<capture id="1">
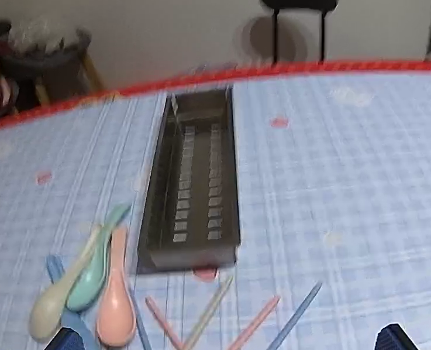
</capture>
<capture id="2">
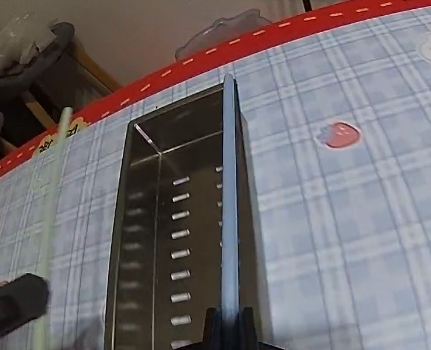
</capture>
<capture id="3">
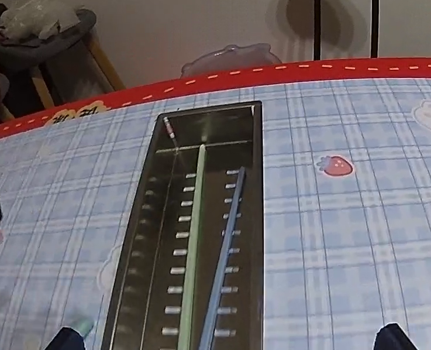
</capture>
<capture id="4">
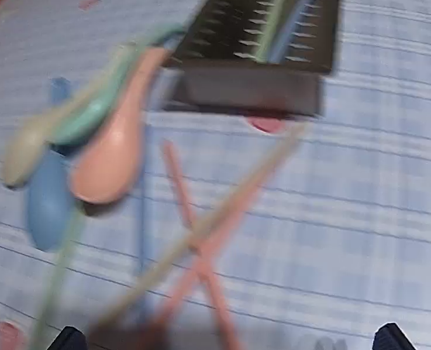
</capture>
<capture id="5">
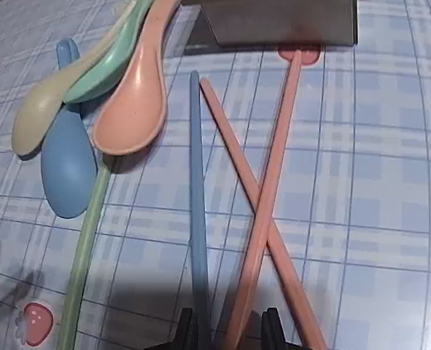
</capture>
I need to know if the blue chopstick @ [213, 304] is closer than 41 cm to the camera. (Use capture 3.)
Yes.
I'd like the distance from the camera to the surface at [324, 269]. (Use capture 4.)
About 15.9 cm.
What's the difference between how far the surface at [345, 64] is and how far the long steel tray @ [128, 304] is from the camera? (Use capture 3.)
Just about 18.9 cm.
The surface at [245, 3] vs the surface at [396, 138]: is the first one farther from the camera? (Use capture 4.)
Yes.
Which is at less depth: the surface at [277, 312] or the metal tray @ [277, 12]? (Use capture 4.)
The surface at [277, 312] is closest.
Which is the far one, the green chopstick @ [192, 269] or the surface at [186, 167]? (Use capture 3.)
The surface at [186, 167] is further.
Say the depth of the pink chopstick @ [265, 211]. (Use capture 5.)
I'd say 15.1 cm.
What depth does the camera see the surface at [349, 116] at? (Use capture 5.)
I'd estimate 16.5 cm.
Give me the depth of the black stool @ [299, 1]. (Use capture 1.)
Maybe 104.8 cm.
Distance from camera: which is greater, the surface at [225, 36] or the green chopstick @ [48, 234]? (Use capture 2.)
The surface at [225, 36] is farther.
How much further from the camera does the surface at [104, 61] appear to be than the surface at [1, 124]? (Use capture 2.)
35.3 cm, approximately.
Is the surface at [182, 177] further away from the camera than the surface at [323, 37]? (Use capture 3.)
No.
